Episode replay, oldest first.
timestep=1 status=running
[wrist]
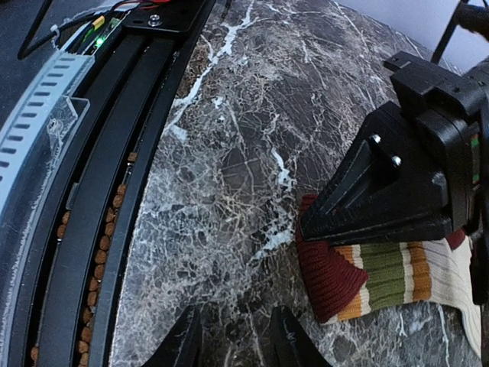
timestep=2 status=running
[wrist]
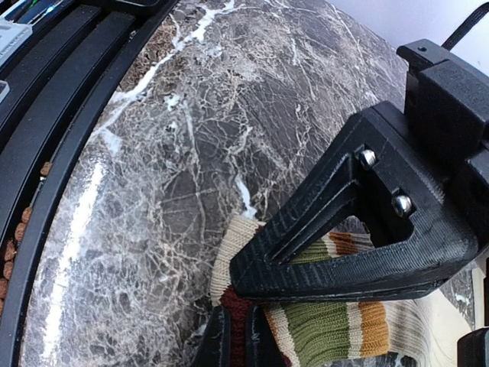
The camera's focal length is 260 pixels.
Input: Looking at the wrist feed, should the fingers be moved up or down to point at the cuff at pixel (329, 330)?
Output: down
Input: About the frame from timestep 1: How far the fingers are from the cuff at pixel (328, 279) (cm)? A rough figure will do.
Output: 6 cm
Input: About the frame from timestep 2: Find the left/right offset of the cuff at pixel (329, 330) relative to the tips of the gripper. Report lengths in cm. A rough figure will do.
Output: right by 4 cm
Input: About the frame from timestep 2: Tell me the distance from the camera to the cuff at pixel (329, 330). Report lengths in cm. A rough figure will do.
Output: 10 cm
